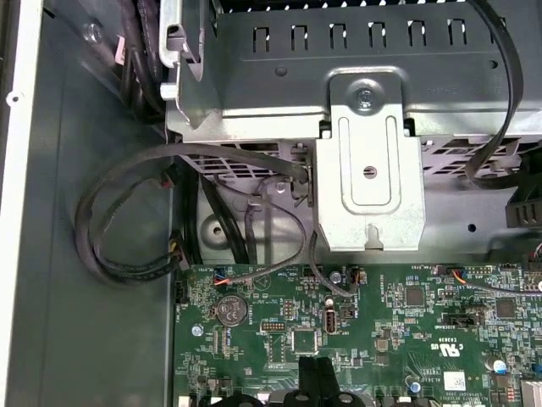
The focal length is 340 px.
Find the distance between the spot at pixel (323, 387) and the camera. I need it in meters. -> 0.120
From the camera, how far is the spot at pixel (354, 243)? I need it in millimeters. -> 148
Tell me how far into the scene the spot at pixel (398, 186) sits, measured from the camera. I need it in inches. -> 5.9
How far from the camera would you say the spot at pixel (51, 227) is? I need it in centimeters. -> 11.9
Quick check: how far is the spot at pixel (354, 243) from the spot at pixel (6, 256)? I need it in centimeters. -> 12.7
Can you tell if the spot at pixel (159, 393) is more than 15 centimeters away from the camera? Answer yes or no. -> Yes.
